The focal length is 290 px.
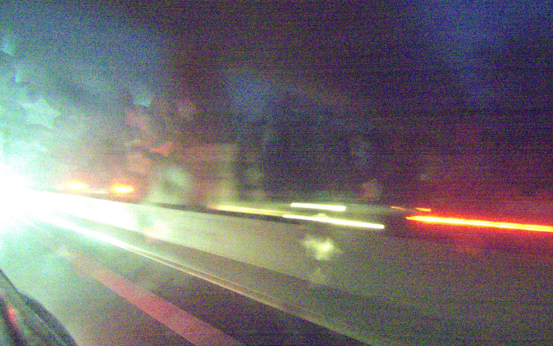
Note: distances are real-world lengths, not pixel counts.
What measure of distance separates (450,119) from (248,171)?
124 ft

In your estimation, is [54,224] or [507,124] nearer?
[54,224]

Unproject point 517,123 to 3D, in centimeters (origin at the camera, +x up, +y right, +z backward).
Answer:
(553, 2879, -3376)

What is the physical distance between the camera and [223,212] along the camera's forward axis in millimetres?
17413

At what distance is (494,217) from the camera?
5373mm

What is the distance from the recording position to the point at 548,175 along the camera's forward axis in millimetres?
25835

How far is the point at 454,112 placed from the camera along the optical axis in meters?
18.9

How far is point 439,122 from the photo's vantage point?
69.8 ft

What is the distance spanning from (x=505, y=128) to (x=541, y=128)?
9.70 m

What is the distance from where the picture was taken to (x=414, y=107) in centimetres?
1726

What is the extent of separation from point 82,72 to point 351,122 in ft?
123

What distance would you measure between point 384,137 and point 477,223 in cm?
3770

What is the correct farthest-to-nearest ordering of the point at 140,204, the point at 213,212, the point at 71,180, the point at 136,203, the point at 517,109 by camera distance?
the point at 71,180 > the point at 517,109 > the point at 213,212 > the point at 136,203 > the point at 140,204

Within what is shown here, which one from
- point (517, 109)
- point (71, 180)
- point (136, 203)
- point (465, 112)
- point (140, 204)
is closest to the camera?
point (140, 204)

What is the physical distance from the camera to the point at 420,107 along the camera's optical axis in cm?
1742

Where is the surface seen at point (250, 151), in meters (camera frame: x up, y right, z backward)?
(3.59, -3.85, -51.02)

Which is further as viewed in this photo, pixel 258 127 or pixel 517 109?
pixel 258 127

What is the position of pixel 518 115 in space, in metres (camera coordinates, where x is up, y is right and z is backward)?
(6.58, 29.30, -34.25)

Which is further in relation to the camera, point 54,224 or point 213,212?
point 213,212

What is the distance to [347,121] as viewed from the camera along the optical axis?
4254cm

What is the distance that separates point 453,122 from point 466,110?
3.41 meters

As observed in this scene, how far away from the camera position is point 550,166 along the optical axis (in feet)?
88.1

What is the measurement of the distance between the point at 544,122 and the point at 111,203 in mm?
37187
